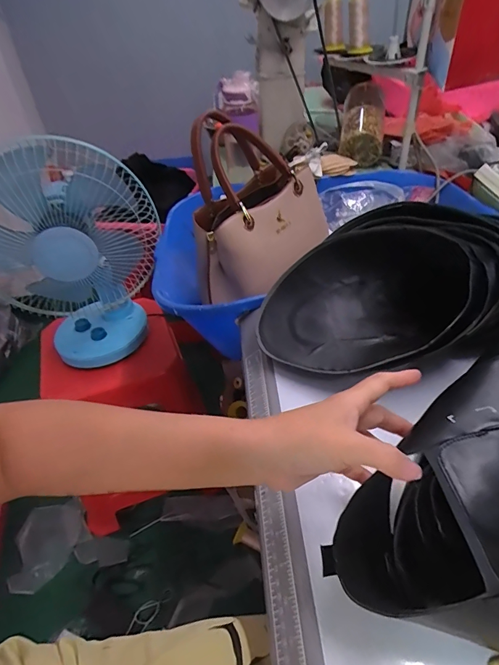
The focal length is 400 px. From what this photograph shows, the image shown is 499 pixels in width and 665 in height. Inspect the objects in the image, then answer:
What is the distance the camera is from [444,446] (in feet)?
0.840

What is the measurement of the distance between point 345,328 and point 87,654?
423mm

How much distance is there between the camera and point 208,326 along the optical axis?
1.929ft

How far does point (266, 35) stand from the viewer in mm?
876

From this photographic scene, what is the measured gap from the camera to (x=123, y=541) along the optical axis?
1.070 meters

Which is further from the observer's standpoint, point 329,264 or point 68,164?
point 68,164

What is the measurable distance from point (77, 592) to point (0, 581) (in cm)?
19.9

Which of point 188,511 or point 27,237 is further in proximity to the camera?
point 188,511

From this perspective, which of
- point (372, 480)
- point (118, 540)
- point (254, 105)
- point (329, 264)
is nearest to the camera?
point (372, 480)

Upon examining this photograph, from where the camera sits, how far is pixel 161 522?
3.600 ft

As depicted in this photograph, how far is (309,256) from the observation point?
49.3 cm

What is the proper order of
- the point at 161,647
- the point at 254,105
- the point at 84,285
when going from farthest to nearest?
1. the point at 254,105
2. the point at 84,285
3. the point at 161,647

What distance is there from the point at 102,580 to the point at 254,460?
0.981 meters

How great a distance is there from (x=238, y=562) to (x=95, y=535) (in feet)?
1.315

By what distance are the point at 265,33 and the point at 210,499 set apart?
1.162 meters

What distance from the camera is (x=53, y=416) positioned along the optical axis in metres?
0.316

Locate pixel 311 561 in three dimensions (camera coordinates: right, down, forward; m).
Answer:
(0.049, 0.182, 0.313)

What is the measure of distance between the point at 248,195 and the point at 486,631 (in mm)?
634

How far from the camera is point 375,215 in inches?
19.70

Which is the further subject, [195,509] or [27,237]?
[195,509]

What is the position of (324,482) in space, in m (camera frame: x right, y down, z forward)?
(0.067, 0.135, 0.356)

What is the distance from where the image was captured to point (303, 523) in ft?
1.098

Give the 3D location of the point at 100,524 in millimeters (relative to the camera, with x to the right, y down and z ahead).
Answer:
(-411, 531, 1100)
